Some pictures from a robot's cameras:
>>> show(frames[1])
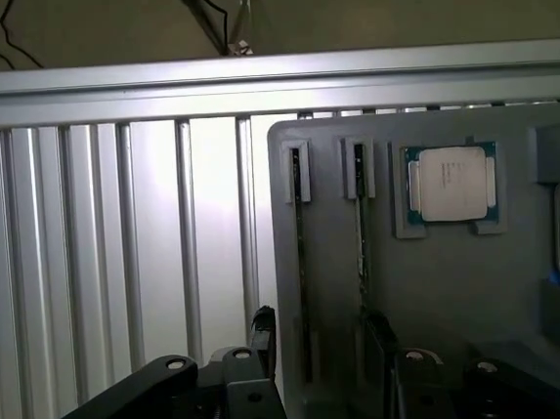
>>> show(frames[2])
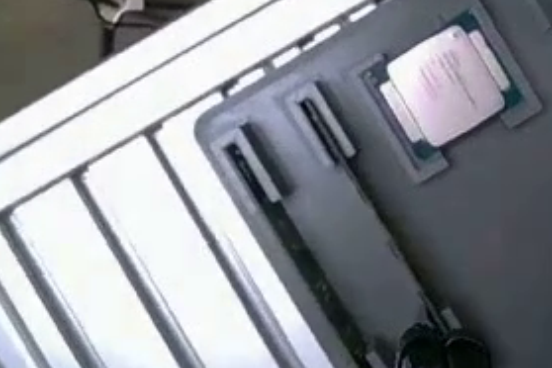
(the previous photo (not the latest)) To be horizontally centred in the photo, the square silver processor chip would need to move left.
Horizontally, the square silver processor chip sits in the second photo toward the right.
